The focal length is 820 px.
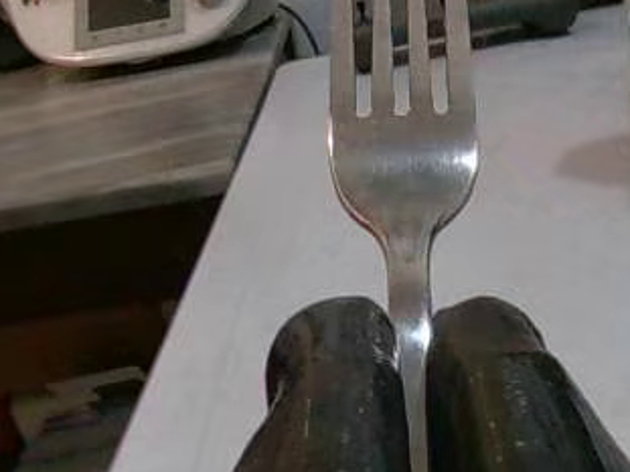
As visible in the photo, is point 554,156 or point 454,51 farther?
point 554,156

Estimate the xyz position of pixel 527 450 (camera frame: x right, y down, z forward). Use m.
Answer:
(0.017, 0.017, 0.064)

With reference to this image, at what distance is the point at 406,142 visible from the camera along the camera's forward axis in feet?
0.401

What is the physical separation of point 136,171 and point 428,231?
454 millimetres

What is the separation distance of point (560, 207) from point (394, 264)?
0.266m

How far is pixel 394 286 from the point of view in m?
0.112

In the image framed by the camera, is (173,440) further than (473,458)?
Yes

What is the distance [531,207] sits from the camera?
367mm

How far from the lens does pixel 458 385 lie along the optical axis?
76mm

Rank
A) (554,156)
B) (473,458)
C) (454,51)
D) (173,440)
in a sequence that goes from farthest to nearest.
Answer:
1. (554,156)
2. (173,440)
3. (454,51)
4. (473,458)

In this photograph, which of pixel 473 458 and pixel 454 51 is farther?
pixel 454 51

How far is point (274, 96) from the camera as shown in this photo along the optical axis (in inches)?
27.31

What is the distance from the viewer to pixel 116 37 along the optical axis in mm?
881

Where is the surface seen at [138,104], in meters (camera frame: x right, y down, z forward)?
(-0.154, -0.114, 0.744)

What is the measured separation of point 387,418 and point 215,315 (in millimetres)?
263

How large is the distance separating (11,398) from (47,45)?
0.525m

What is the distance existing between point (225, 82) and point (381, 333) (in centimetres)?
68.8

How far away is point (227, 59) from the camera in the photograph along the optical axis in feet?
2.824

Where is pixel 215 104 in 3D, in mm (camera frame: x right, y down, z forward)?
(-80, -106, 688)

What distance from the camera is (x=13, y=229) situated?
0.542 m

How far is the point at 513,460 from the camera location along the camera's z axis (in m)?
0.063

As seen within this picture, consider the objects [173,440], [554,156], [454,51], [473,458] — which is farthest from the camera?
[554,156]

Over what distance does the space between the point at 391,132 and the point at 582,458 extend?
6.9 cm
